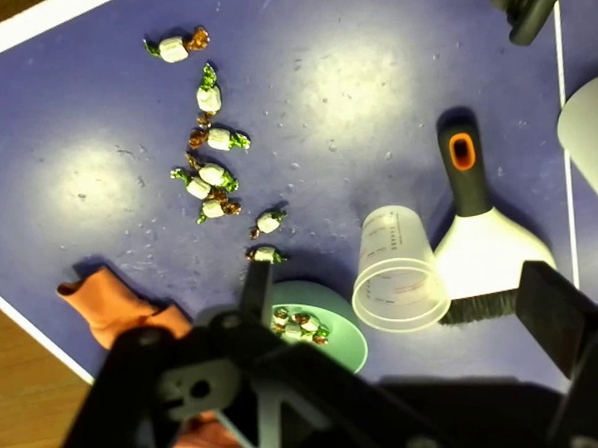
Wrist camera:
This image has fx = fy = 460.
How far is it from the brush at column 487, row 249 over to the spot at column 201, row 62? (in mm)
approx 349mm
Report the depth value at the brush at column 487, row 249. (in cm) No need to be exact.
Its depth is about 49cm.
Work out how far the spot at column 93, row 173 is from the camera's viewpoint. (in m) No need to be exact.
I'd say 0.51m.
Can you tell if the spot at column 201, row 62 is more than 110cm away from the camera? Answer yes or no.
no
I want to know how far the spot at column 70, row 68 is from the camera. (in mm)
Approximately 442mm.
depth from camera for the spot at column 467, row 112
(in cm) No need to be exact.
43cm or so.
